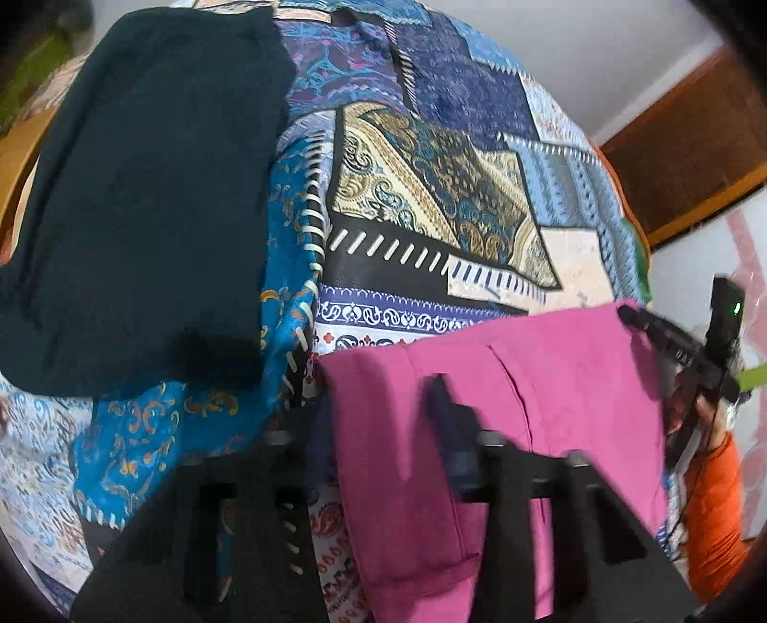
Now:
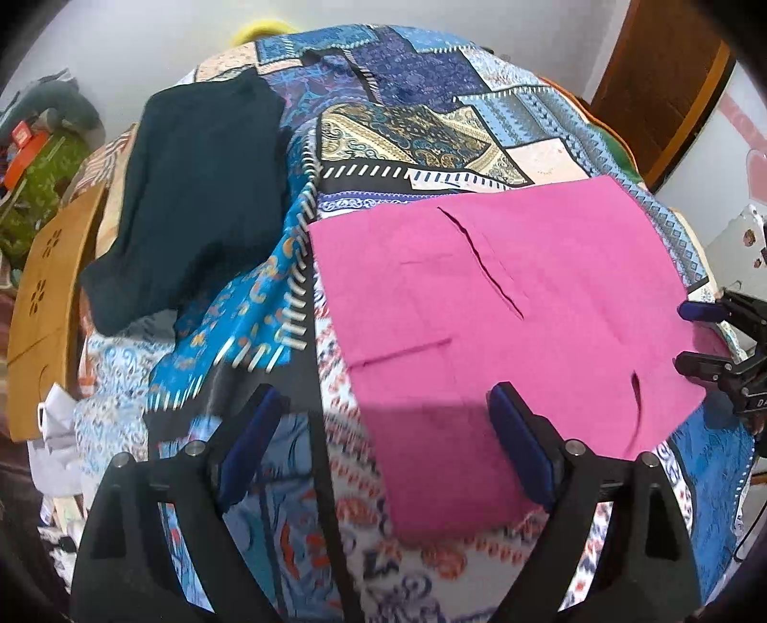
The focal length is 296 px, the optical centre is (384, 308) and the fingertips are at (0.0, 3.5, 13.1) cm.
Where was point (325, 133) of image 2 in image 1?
[348, 159]
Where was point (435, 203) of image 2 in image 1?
[486, 338]
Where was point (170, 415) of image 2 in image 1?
[110, 533]
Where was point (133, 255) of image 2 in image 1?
[38, 276]
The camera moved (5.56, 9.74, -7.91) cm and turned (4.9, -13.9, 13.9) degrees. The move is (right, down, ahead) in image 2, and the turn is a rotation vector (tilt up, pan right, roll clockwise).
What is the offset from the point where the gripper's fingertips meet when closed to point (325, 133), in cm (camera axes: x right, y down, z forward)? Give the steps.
Same point in image 1: (348, 159)
Lens distortion: too large to triangulate
Estimated depth ≈ 24.3 cm
Right of the camera ≈ -5.7 cm
Down from the camera ≈ -16.7 cm
From the fingertips = (right, down, depth) - fingertips = (-5.7, -16.7, 24.3) - (0.0, 3.5, 13.1) = (-5.7, -20.2, 11.2) cm
Would the fingertips close on that exact spot? no
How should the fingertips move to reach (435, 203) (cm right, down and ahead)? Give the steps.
Same point in image 1: (486, 338)
Lens distortion: small
With the camera's turn undone = (486, 338) rotated by (-4.9, 13.9, -13.9) degrees = (585, 331)
Shift in x = 585 - 435 = 150 px
Pixels from centre = 585 - 384 = 201 px
Depth = (focal length * move right - pixels from centre * move ahead) / shift = (296 * 5.56 - 201 * (-7.91)) / 150 = (1645.76 - (-1589.91)) / 150 = 3235.67 / 150 = 21.6 cm
Right of the camera ≈ 3.9 cm
Down from the camera ≈ -8.1 cm
From the fingertips = (right, down, depth) - fingertips = (3.9, -8.1, 21.6) - (0.0, 3.5, 13.1) = (3.9, -11.6, 8.5) cm
Would the fingertips close on that exact spot? no
